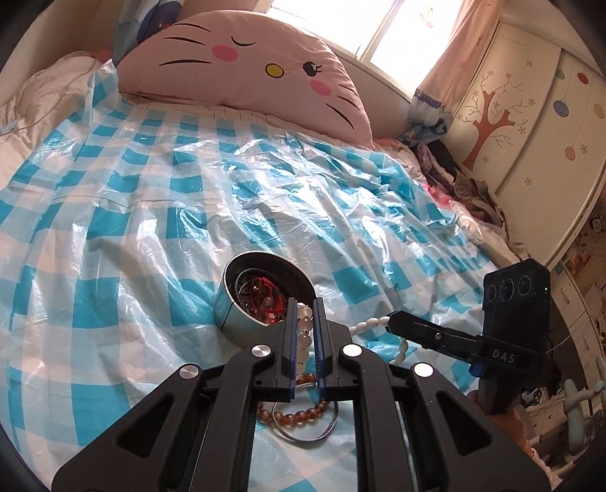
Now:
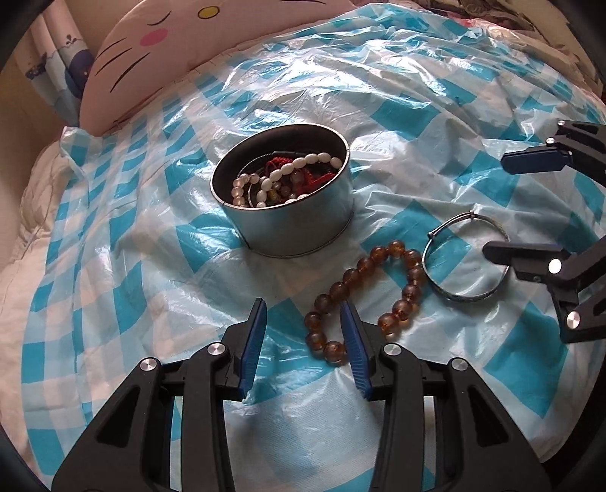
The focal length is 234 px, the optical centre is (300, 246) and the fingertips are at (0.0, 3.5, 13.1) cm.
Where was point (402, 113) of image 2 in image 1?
[355, 283]
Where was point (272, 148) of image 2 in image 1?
[265, 267]
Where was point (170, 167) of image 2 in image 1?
[174, 209]
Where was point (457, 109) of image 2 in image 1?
[392, 292]
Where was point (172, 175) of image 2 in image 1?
[174, 221]
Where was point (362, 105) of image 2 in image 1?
[332, 261]
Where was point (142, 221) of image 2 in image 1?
[134, 245]
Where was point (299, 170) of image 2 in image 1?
[273, 295]
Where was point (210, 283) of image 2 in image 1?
[186, 341]
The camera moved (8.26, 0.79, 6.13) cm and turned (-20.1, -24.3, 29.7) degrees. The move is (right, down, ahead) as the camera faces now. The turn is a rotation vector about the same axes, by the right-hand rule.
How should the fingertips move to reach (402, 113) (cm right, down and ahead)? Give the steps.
Match in image 1: (355, 283)
Lens distortion: too large to triangulate
Depth ≈ 19.0 cm
Right of the camera ≈ 10.2 cm
Down from the camera ≈ -13.3 cm
Offset = (right, down, depth) − fingertips = (10.2, -13.3, 19.0) − (0.0, 3.5, 13.1) = (10.2, -16.8, 5.9) cm
If I closed now, would that point be between the fingertips? no
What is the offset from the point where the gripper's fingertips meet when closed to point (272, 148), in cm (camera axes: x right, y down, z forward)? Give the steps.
Match in image 1: (265, 267)
Lens distortion: small
Without the rotation = (265, 267) rotated by (20.1, 24.3, -29.7) degrees = (357, 174)
Parallax in x = 357 − 272 = 85 px
Pixels from centre = 357 − 300 = 57 px
Depth = (focal length × move right − pixels from centre × move ahead) / parallax = (234 × 8.26 − 57 × 6.13) / 85 = (1932.84 − 349.41) / 85 = 1583.43 / 85 = 18.6 cm
Right of the camera ≈ -2.4 cm
Down from the camera ≈ -8.3 cm
Offset = (right, down, depth) − fingertips = (-2.4, -8.3, 18.6) − (0.0, 3.5, 13.1) = (-2.4, -11.8, 5.5) cm
If I closed now, would that point be between the fingertips? no
